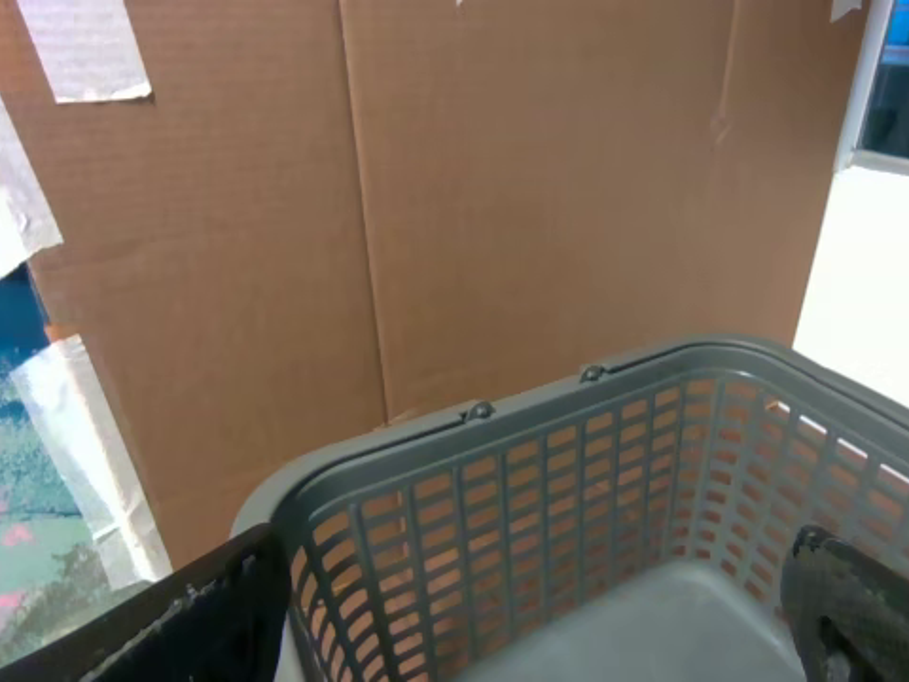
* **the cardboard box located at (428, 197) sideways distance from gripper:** 0.081 m left
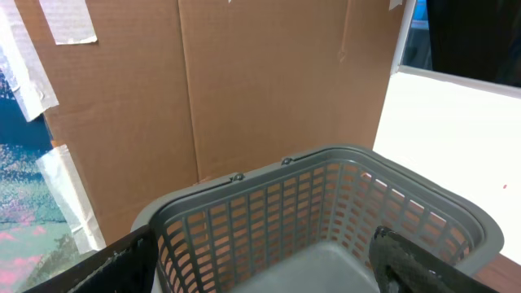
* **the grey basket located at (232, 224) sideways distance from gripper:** 0.049 m left
